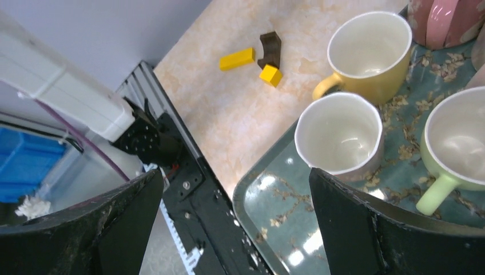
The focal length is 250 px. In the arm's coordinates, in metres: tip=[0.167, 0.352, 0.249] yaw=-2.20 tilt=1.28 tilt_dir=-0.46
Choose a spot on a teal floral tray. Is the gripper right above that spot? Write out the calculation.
Teal floral tray: at (273, 208)
Where the gripper would land: (320, 207)
Error right in the picture: about -0.070 m
Error up in the picture: about 0.001 m
Picture right, in the arm's axes = (cos(yaw), sin(yaw)) = (cos(-2.20), sin(-2.20)) = (-0.589, -0.808)
Picture up, in the arm's axes = (-sin(yaw), cos(yaw)) = (0.808, -0.589)
Move = error right * picture right + error up * picture up = -0.070 * (-0.589, -0.808) + 0.001 * (0.808, -0.589) = (0.042, 0.056) m
Goal = tip + move = (0.167, 0.352) + (0.042, 0.056) = (0.209, 0.408) m
Length of the move = sqrt(0.042^2 + 0.056^2) = 0.070 m
Lined up (within 0.02 m)? 0.070 >= 0.02, so no
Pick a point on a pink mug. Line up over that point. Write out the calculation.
Pink mug: at (445, 21)
Where the gripper would land: (320, 207)
Error right in the picture: about 0.154 m
Error up in the picture: about 0.148 m
Picture right, in the arm's axes = (cos(yaw), sin(yaw)) = (cos(-2.20), sin(-2.20)) = (-0.589, -0.808)
Picture up, in the arm's axes = (-sin(yaw), cos(yaw)) = (0.808, -0.589)
Move = error right * picture right + error up * picture up = 0.154 * (-0.589, -0.808) + 0.148 * (0.808, -0.589) = (0.029, -0.212) m
Goal = tip + move = (0.167, 0.352) + (0.029, -0.212) = (0.196, 0.140) m
Length of the move = sqrt(0.029^2 + (-0.212)^2) = 0.214 m
Lined up already (within 0.02 m)? 0.214 >= 0.02, so no
